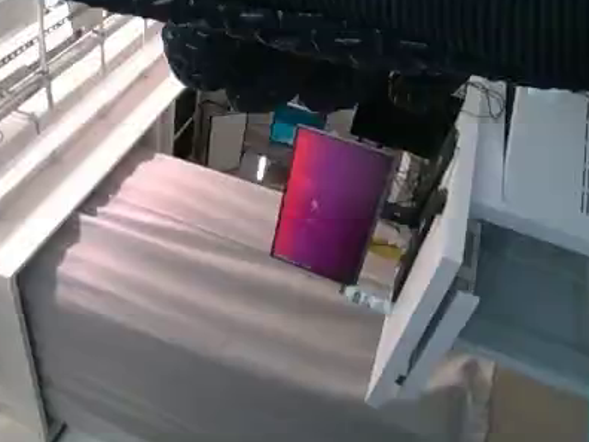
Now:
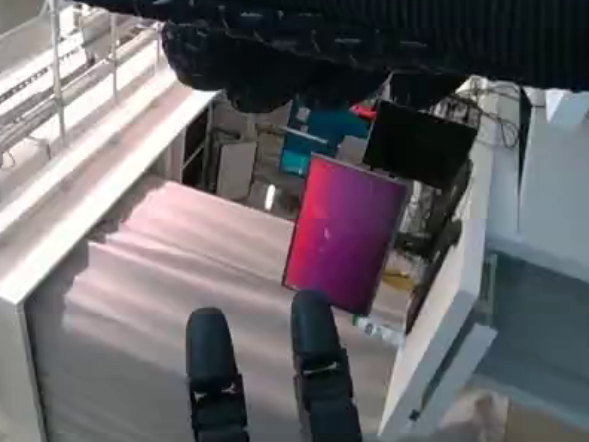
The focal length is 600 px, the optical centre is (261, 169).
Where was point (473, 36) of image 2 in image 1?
on the gripper
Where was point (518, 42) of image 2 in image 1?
on the gripper
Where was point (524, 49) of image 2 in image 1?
on the gripper
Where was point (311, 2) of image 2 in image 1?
on the gripper
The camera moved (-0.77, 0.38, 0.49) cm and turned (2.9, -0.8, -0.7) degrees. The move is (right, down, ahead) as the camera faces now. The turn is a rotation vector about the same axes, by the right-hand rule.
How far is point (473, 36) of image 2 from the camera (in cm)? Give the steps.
In image 1: it moves with the camera, so can't triangulate
Depth by eye ~ 6.9 cm
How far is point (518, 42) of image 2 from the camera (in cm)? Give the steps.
In image 1: it moves with the camera, so can't triangulate
Depth by eye ~ 6.7 cm
